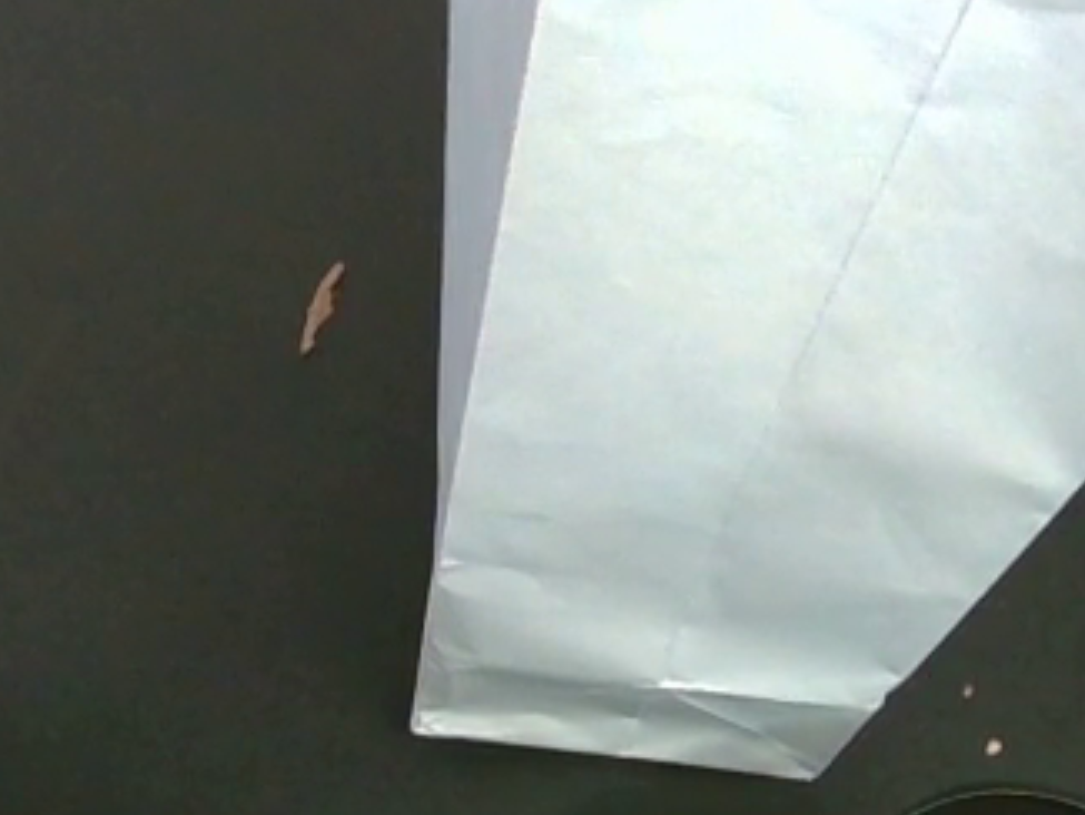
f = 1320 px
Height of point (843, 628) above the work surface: 8.6 cm
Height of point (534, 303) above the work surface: 17.4 cm
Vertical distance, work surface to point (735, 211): 19.6 cm
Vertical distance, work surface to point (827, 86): 21.9 cm
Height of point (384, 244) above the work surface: 0.0 cm
